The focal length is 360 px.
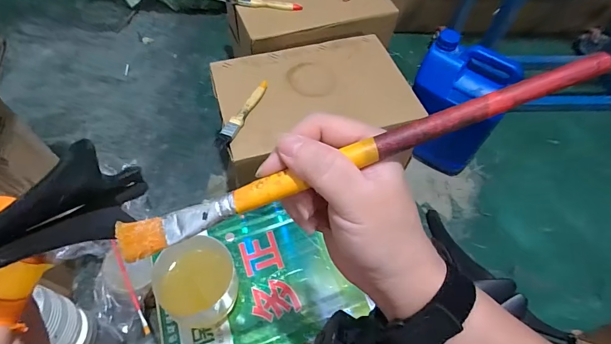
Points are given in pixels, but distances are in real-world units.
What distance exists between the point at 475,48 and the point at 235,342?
25.87 inches

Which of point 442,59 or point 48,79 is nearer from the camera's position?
point 442,59

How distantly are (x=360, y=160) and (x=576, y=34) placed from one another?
1.282m

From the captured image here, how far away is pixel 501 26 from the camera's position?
0.743m

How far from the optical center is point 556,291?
0.720 meters

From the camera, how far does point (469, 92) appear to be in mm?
677

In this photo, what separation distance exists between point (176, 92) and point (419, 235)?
915 millimetres

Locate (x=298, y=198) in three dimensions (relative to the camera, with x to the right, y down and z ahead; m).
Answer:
(-0.004, 0.015, 0.210)

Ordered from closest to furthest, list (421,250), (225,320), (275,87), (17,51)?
1. (421,250)
2. (225,320)
3. (275,87)
4. (17,51)

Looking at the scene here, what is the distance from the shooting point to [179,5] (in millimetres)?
1108

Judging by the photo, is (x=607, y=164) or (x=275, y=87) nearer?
(x=275, y=87)

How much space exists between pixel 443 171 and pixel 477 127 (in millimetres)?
138

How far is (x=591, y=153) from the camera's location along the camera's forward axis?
45.17 inches

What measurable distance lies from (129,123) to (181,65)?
24.0 cm

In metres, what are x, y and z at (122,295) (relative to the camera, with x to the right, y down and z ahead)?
(-0.305, 0.205, 0.600)

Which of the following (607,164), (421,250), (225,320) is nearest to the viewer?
(421,250)

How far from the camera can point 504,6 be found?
72.5 centimetres

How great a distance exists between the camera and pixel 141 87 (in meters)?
0.972

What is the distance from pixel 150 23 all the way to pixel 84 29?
0.617 feet

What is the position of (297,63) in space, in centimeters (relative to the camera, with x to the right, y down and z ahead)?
(-1.6, -21.1, 69.1)

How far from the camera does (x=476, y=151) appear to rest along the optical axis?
0.834 m

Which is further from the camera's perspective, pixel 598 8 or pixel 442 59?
pixel 598 8

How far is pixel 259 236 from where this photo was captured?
512mm
